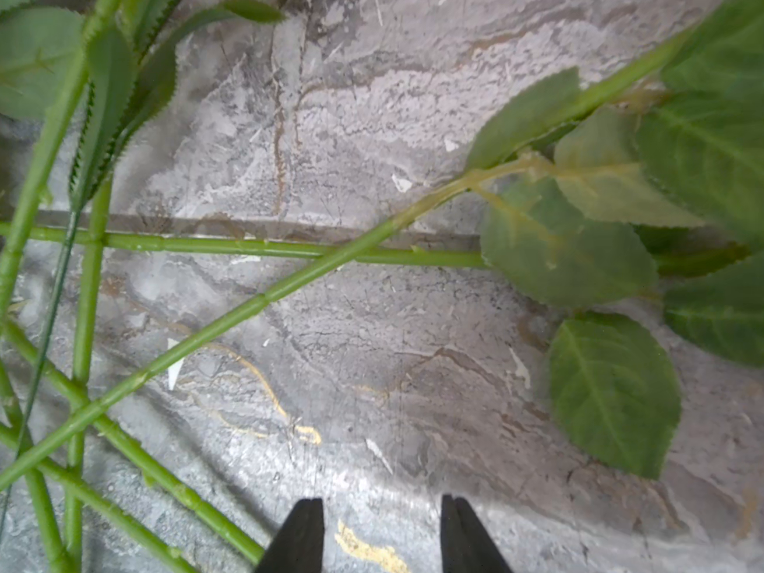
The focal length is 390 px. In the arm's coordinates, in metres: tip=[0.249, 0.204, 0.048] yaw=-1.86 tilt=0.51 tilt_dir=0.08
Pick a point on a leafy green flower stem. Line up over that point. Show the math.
Leafy green flower stem: at (59, 112)
Where the gripper would land: (411, 454)
Error right in the picture ≈ -0.093 m
Error up in the picture ≈ 0.098 m
Picture right, in the arm's axes = (cos(yaw), sin(yaw)) = (cos(-1.86), sin(-1.86)) = (-0.285, -0.958)
Picture up, in the arm's axes = (-sin(yaw), cos(yaw)) = (0.958, -0.285)
Move = error right × picture right + error up × picture up = -0.093 × (-0.285, -0.958) + 0.098 × (0.958, -0.285) = (0.120, 0.061) m
Goal = tip + move = (0.249, 0.204) + (0.120, 0.061) = (0.369, 0.265) m
Distance to move = √(0.120² + 0.061²) = 0.135 m
Lined up already (within 0.02 m)? 0.135 ≥ 0.02, so no
